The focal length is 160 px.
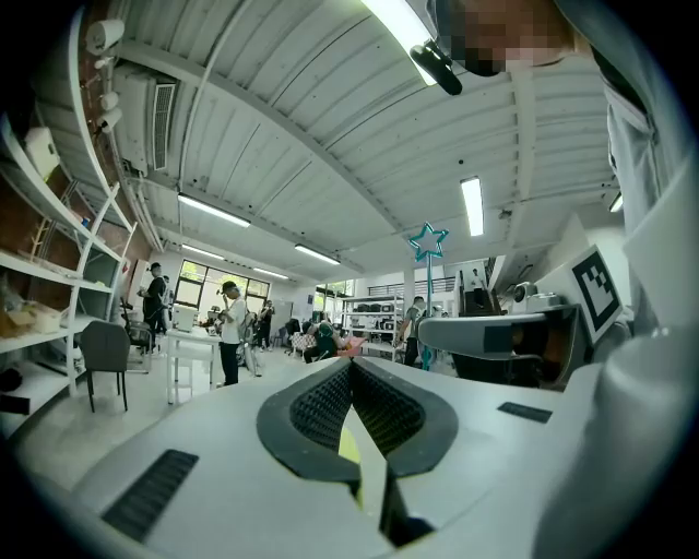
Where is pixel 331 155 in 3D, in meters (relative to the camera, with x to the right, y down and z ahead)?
(-0.214, -1.455, 1.706)

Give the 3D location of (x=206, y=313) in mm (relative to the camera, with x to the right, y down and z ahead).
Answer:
(-5336, 1389, 4979)

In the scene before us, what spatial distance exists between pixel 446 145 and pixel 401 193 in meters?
0.94

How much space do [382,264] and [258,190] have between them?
152.08 inches

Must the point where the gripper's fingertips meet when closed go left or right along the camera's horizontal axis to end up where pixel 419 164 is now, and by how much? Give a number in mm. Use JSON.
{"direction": "right", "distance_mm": 867}

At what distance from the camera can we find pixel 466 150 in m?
1.38

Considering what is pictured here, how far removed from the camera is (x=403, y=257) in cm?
437.2

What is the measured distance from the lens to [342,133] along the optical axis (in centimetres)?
144.6

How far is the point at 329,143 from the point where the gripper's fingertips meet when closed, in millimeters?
2158

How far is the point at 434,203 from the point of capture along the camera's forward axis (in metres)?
2.35

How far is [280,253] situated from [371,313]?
318.1cm

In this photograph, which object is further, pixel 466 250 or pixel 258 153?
pixel 466 250

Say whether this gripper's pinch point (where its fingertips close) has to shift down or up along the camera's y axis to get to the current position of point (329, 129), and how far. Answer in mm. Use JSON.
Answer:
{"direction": "up", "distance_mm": 1626}

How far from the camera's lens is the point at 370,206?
7.502 feet

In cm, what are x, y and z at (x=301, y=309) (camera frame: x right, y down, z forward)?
(-169.5, 116.8, 571.2)

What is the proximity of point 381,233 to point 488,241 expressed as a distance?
2617 mm

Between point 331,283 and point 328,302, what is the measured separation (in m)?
0.71

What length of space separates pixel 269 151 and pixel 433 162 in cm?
201.6

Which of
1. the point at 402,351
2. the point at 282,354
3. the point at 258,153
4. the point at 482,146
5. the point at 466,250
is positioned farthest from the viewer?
the point at 282,354

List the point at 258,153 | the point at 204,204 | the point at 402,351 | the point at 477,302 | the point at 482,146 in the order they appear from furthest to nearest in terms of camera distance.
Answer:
the point at 477,302 > the point at 402,351 > the point at 204,204 > the point at 258,153 > the point at 482,146

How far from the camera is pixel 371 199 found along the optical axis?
2295 millimetres

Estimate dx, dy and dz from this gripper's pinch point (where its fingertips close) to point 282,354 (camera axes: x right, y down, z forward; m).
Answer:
(-2.131, 2.404, 4.626)

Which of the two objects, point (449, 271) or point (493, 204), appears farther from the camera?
point (449, 271)

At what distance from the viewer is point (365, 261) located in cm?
486.5

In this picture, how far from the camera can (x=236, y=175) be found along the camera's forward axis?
1.93 meters

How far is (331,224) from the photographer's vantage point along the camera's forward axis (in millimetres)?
3199

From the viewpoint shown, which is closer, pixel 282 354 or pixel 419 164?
pixel 419 164
